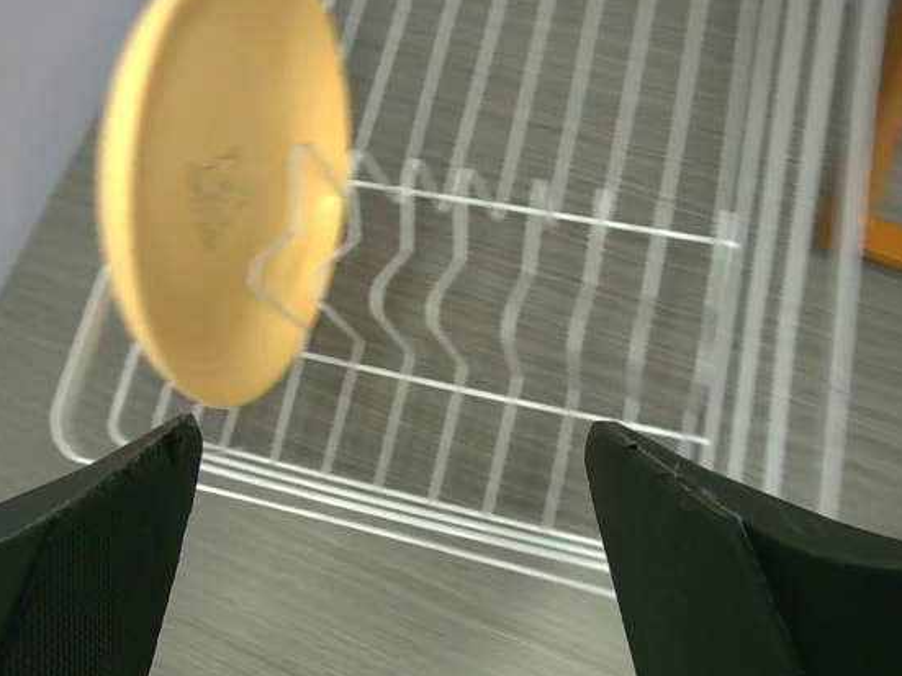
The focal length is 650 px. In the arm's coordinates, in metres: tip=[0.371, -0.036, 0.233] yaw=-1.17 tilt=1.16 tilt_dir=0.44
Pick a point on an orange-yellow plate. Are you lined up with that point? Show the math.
Orange-yellow plate: at (228, 76)
Going straight down, the gripper lands at: (442, 499)
Gap right in the picture ≈ -0.079 m
Gap up in the picture ≈ 0.163 m
Picture right, in the arm's axes = (cos(yaw), sin(yaw)) = (cos(-1.17), sin(-1.17)) = (0.390, -0.921)
Picture up, in the arm's axes = (-sin(yaw), cos(yaw)) = (0.921, 0.390)
Move = gap right · picture right + gap up · picture up = -0.079 · (0.390, -0.921) + 0.163 · (0.921, 0.390) = (0.119, 0.136) m
New position = tip + move = (0.371, -0.036) + (0.119, 0.136) = (0.490, 0.100) m
Distance to move = √(0.119² + 0.136²) = 0.181 m
Lined up (within 0.02 m)? 0.181 ≥ 0.02, so no
